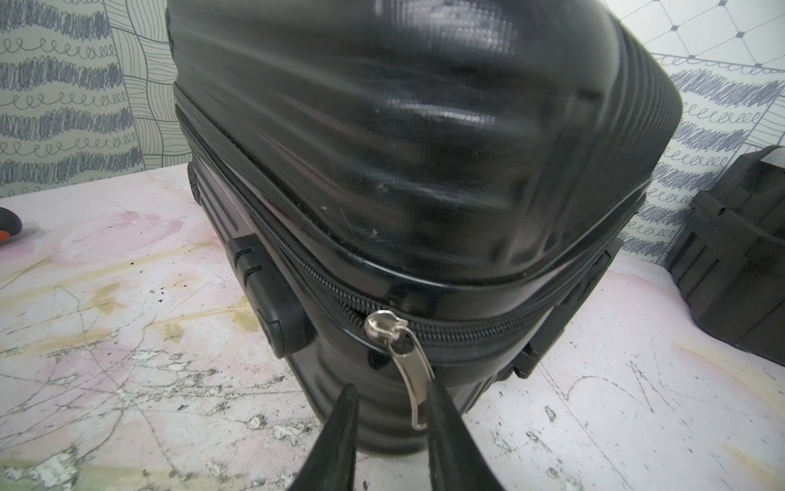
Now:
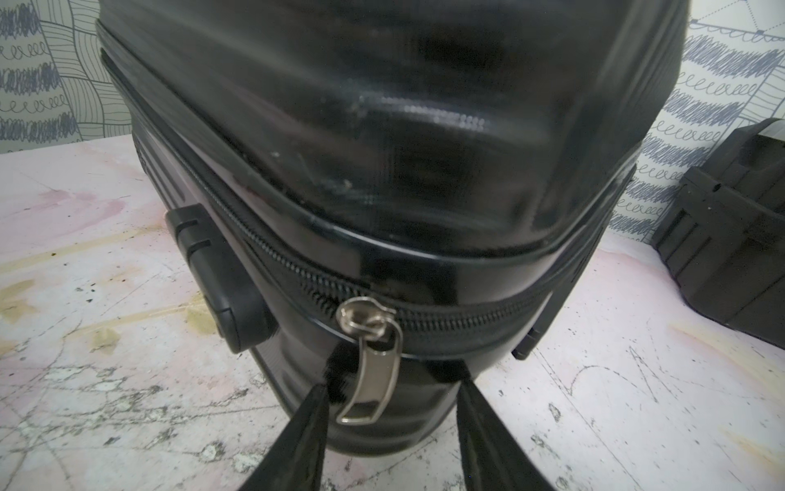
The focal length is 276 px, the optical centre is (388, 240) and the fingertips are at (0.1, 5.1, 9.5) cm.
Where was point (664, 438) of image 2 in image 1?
[657, 444]
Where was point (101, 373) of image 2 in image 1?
[172, 357]
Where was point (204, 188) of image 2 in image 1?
[264, 225]
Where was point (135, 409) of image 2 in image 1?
[198, 386]
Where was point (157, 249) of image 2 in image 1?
[209, 261]
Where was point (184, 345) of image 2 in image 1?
[233, 338]
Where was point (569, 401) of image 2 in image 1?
[565, 405]
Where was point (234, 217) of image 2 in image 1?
[288, 249]
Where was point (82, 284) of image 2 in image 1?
[154, 287]
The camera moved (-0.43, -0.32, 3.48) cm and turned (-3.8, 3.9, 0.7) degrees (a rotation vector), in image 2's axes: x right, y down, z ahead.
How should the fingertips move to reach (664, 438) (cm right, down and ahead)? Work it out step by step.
Same point in image 1: (657, 444)
Lens distortion: small
Corrected for the turn = (657, 444) rotated by (3.8, -3.9, -0.7) degrees = (614, 403)
Disparity in x = 614 − 664 = -50 px
Pixels from centre = 614 − 388 = 226 px
Depth = (focal length × move right − pixels from centre × move ahead) / disparity = (276 × (-0.43) − 226 × 3.48) / (-50) = (-118.68 − 786.48) / (-50) = -905.16 / (-50) = 18.1 cm
Right of the camera ≈ 18.2 cm
Down from the camera ≈ 12.2 cm
Offset = (right, down, depth) − fingertips = (18.2, 12.2, 18.1) − (0.1, 5.1, 9.5) = (18.1, 7.1, 8.6) cm
Would closing now pinch that exact spot? no
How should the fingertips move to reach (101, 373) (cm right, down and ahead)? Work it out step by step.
Same point in image 1: (172, 357)
Lens distortion: small
Corrected for the turn = (172, 357) rotated by (3.8, -3.9, -0.7) degrees = (148, 345)
Disparity in x = 148 − 101 = 47 px
Pixels from centre = 148 − 388 = -240 px
Depth = (focal length × move right − pixels from centre × move ahead) / disparity = (276 × (-0.43) − (-240) × 3.48) / 47 = (-118.68 − (-835.2)) / 47 = 716.52 / 47 = 15.2 cm
Right of the camera ≈ -15.9 cm
Down from the camera ≈ 6.9 cm
Offset = (right, down, depth) − fingertips = (-15.9, 6.9, 15.2) − (0.1, 5.1, 9.5) = (-16.0, 1.8, 5.7) cm
Would closing now pinch that exact spot? no
